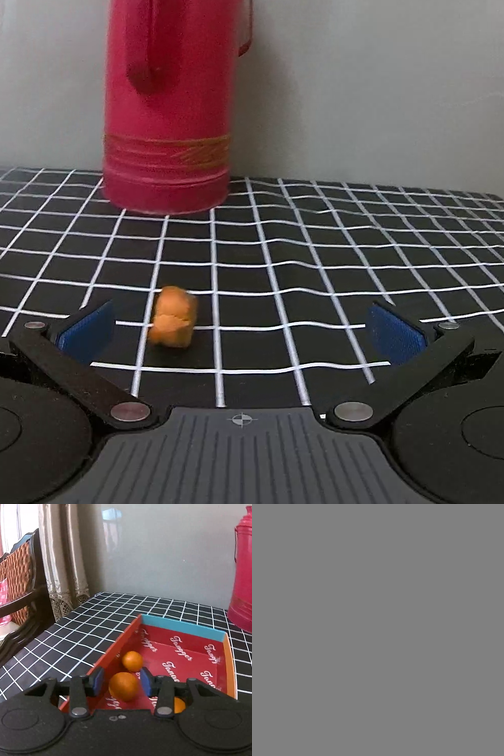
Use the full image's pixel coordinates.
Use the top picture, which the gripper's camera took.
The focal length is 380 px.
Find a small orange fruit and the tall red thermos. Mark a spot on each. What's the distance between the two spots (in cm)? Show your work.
Small orange fruit: pixel (173, 322), depth ≈ 20.6 cm
Tall red thermos: pixel (176, 73), depth ≈ 33.0 cm
Difference across the image ≈ 19.1 cm
Depth difference = 33.0 − 20.6 = 12.4 cm
Straight-line distance = √(difference across the image² + depth difference²) = √(19.1² + 12.4²) = 22.8 cm
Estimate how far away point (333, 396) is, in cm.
19.0
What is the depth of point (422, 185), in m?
0.566
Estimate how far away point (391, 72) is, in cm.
49.4
